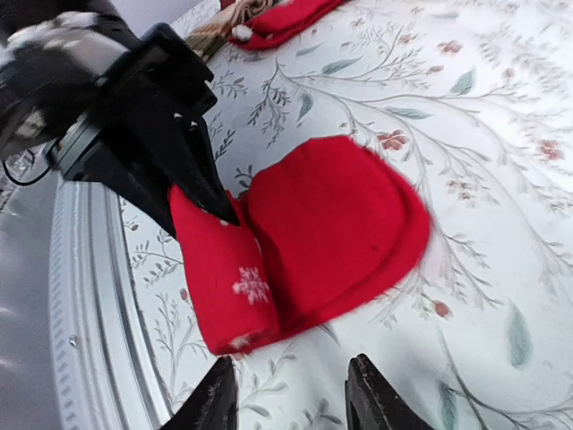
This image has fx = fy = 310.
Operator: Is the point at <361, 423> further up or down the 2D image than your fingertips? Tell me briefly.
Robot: In the 2D image, the point at <361, 423> appears further down.
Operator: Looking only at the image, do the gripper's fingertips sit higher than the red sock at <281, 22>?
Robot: No.
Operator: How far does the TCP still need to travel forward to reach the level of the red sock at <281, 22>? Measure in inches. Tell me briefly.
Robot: Looking down the gripper's axis, the fingertips are behind the red sock at <281, 22> by 9.8in.
